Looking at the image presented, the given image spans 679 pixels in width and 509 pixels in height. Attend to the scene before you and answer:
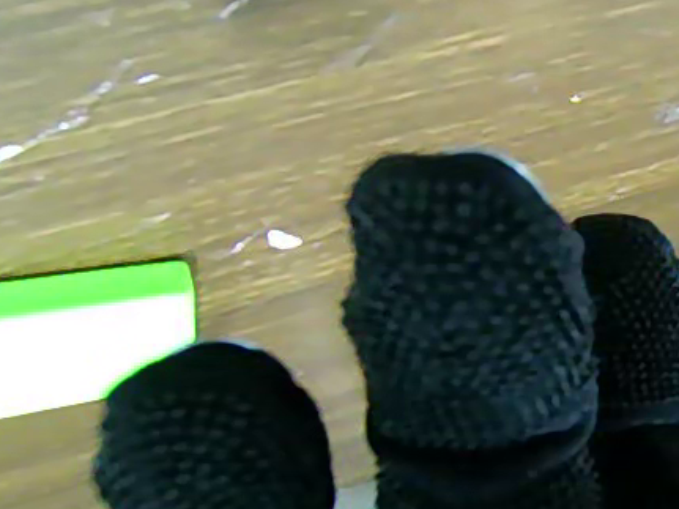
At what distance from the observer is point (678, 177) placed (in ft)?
0.724

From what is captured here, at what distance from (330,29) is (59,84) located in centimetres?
3.9

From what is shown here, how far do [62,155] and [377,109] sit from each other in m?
0.051

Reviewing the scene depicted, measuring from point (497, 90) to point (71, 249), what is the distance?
0.087 metres

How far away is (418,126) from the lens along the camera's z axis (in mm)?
174

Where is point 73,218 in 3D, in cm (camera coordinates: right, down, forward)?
(-4.5, -0.6, 17.7)

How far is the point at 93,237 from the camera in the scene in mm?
184

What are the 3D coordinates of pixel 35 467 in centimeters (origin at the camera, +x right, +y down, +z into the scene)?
(-8.8, 6.6, 29.3)

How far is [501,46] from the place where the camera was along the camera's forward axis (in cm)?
15.6

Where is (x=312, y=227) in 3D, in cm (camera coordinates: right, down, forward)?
(-0.4, -0.6, 20.1)

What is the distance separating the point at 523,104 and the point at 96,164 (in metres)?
0.077

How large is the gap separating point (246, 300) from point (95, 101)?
0.271 feet

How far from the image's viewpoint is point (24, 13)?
0.132m

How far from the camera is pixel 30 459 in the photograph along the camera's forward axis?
0.286m

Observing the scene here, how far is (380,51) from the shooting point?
0.152 m

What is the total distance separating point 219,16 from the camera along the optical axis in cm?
13.9

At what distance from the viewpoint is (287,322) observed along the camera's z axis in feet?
0.805
